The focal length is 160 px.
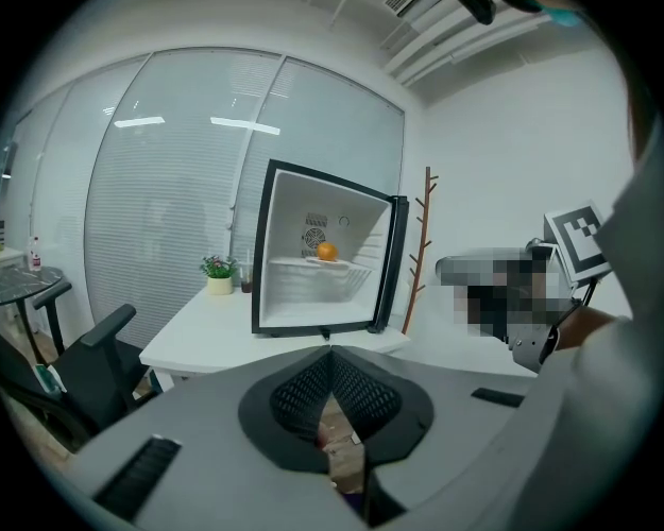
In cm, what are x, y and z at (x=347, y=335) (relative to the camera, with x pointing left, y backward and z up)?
(-5.4, -52.0, -23.8)

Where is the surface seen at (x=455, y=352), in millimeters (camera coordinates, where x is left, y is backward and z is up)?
(-801, -816, -568)

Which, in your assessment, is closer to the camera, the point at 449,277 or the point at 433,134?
the point at 449,277

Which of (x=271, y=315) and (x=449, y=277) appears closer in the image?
(x=449, y=277)

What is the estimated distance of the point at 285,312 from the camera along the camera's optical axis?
49.7cm

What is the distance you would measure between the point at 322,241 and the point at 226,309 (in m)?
0.47

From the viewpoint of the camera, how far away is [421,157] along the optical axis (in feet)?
3.28

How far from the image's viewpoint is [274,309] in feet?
1.64

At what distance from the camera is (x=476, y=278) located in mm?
131

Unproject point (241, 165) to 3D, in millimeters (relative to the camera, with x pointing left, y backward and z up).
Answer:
(485, -712, 538)

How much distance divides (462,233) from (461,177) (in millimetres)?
373

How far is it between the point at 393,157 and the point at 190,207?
140.6cm

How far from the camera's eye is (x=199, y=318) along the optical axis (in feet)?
1.45

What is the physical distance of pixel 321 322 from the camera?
0.48 metres

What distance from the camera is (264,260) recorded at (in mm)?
383

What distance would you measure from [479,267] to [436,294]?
101.4cm

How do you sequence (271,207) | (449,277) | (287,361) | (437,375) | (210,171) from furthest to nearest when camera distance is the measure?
(210,171)
(271,207)
(449,277)
(287,361)
(437,375)

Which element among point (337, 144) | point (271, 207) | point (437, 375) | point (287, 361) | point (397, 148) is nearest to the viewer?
point (437, 375)

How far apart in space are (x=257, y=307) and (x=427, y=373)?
1.358ft

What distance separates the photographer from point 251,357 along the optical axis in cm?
34.3

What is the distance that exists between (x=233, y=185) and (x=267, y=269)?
64.4 cm

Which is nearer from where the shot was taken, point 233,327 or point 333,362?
point 333,362

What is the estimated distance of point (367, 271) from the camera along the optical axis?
0.59 m
